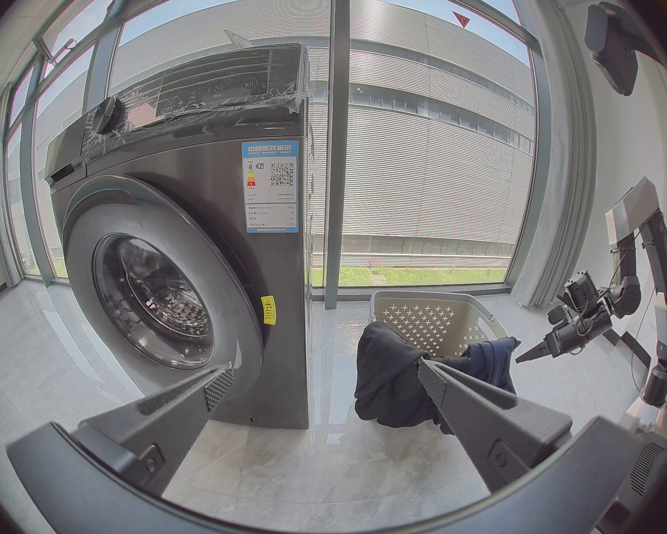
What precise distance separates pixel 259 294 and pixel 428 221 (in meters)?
1.110

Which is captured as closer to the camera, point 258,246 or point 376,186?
point 258,246

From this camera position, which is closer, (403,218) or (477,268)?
(403,218)

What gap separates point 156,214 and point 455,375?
1.023 feet

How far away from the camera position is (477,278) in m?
1.350

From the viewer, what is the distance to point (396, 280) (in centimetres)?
126.1

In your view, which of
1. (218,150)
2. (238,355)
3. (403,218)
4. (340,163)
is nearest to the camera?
(218,150)

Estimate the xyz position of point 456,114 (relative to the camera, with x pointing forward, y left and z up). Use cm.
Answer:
(83.0, -69.8, 84.0)

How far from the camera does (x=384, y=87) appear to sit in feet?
2.477

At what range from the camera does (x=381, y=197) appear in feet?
3.344

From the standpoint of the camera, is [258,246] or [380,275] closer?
[258,246]

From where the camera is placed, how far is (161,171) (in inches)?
7.44

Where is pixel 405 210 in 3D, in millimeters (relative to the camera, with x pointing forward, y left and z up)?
(1063, -405, 313)

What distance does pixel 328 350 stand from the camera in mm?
823

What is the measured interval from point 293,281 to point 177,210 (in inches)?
6.78

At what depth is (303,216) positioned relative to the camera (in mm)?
240

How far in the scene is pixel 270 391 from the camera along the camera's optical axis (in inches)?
15.26

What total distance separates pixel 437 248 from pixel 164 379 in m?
1.413

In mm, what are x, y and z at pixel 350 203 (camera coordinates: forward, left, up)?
(1017, -93, 332)

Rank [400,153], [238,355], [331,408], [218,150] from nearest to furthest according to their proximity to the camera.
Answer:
[218,150] < [238,355] < [331,408] < [400,153]

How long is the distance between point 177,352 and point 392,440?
25.57 inches

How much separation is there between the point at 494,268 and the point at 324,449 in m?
1.644

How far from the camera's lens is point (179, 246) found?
0.205 meters
